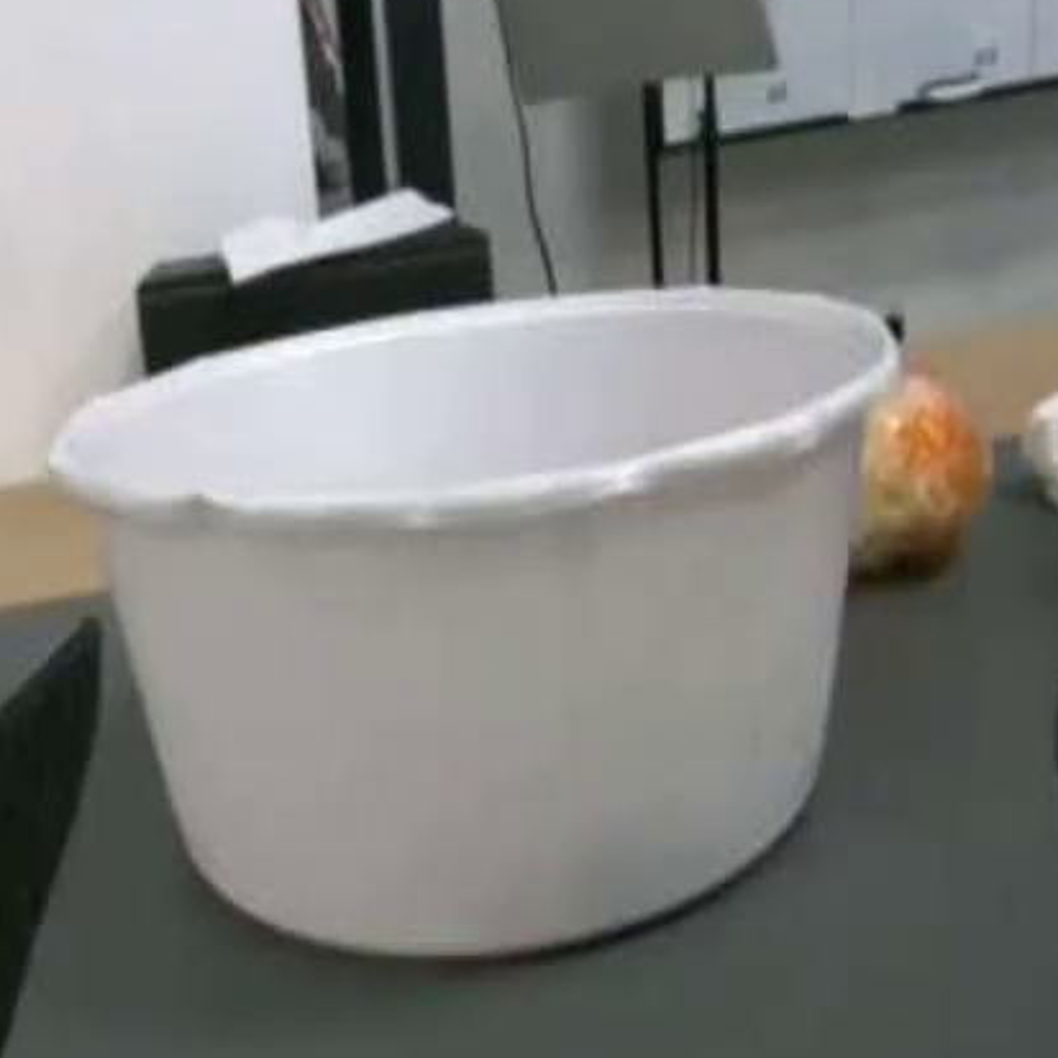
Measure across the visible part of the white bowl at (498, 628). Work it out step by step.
Physical size ≈ 17.6 cm
Opposite edges: (137, 680), (845, 579)
Size in pixels = √((845 - 137)² + (680 - 579)²) = 715 px
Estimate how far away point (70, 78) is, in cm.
75.0
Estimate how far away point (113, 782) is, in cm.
41.1
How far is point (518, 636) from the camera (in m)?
0.262
